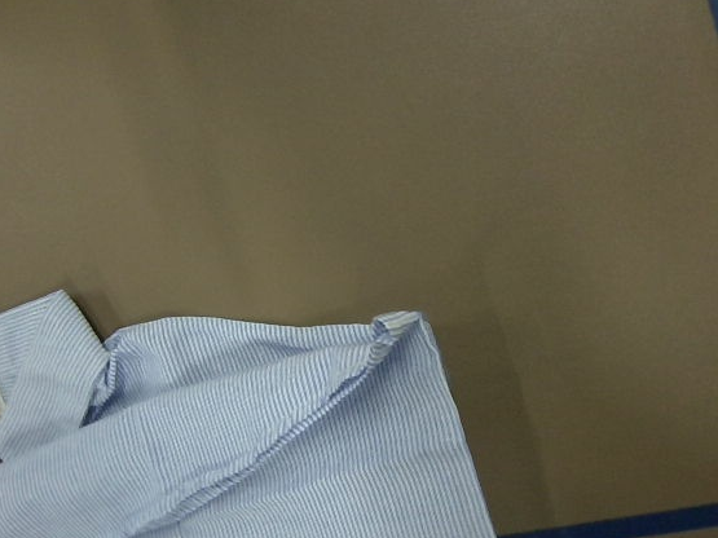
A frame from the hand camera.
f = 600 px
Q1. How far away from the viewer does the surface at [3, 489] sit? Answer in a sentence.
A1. The surface at [3, 489] appears at a camera distance of 32.4 cm.

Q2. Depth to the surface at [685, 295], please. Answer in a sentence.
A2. Along the camera's viewing axis, the surface at [685, 295] is 24.4 cm out.

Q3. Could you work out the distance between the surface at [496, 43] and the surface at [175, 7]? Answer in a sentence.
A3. The distance of the surface at [496, 43] from the surface at [175, 7] is about 16.0 cm.

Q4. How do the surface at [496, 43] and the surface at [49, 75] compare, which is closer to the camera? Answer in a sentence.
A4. Of the surface at [496, 43] and the surface at [49, 75], nearest the camera position is the surface at [496, 43].

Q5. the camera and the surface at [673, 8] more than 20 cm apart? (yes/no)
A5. yes

